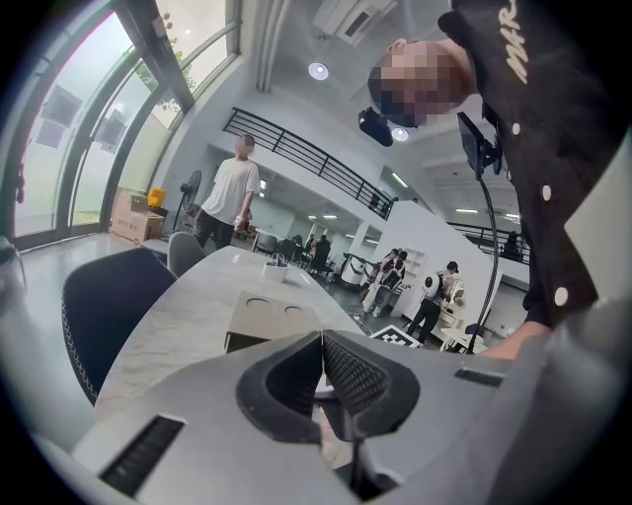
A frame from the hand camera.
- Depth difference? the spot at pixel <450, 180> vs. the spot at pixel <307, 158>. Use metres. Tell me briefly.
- It's 0.88 m deeper.
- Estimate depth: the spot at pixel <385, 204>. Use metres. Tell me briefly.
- The spot at pixel <385, 204> sits about 5.39 m away.
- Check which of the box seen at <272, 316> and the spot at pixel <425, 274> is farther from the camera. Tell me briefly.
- The spot at pixel <425, 274> is more distant.
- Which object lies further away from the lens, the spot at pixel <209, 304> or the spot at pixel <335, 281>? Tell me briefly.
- The spot at pixel <335, 281> lies farther out.
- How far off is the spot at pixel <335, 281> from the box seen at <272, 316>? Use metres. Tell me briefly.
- Roughly 4.38 m in a straight line.
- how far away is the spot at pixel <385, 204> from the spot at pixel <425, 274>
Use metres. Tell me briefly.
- Around 3.19 m, point to point.
